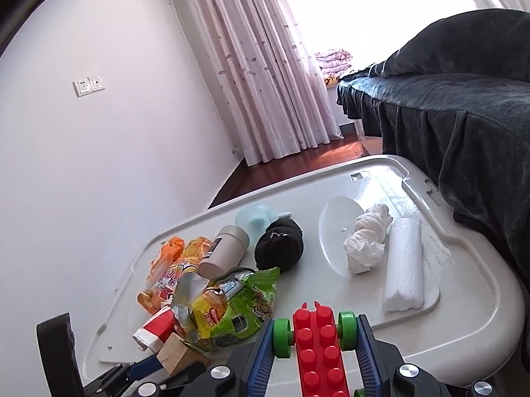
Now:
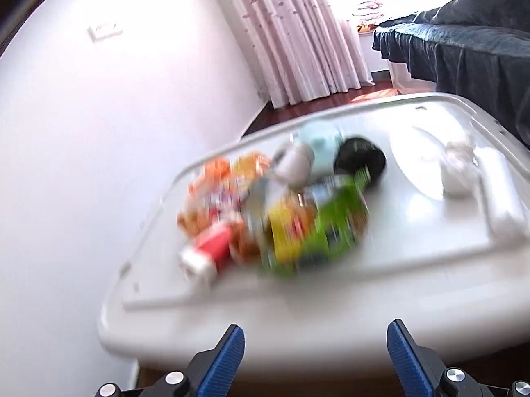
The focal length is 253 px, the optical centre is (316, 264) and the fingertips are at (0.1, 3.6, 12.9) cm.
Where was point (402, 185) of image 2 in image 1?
[317, 263]
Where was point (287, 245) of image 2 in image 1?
[207, 329]
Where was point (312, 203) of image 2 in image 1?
[224, 295]
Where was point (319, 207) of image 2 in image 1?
[228, 299]
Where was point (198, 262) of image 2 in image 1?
[147, 338]
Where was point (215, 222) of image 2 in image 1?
[164, 301]
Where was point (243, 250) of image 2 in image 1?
[182, 328]
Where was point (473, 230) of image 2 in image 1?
[368, 307]
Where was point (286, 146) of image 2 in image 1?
[224, 231]
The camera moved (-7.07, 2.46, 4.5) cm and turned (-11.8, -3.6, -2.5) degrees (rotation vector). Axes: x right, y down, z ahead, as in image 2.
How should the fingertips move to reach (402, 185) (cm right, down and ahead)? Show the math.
Match in image 1: (317, 263)
Lens distortion: too large to triangulate
Depth ≈ 24.5 cm
Right of the camera ≈ 9.0 cm
Down from the camera ≈ -8.3 cm
From the fingertips = (right, down, depth) - fingertips = (9.0, -8.3, 24.5) - (0.1, 3.6, 12.9) = (8.9, -11.9, 11.6) cm
Between the fingers? no
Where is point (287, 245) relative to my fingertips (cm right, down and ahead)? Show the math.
Match in image 1: (207, 329)
Lens distortion: too large to triangulate
Depth ≈ 17.8 cm
Right of the camera = (x - centre x) · depth / focal length = (287 - 316) · 17.8 / 253 = -2.0 cm
Down from the camera = (y - centre y) · depth / focal length = (245 - 264) · 17.8 / 253 = -1.3 cm
From the fingertips = (right, down, depth) - fingertips = (-2.0, -1.3, 17.8) - (0.1, 3.6, 12.9) = (-2.1, -4.9, 4.9) cm
Between the fingers? no
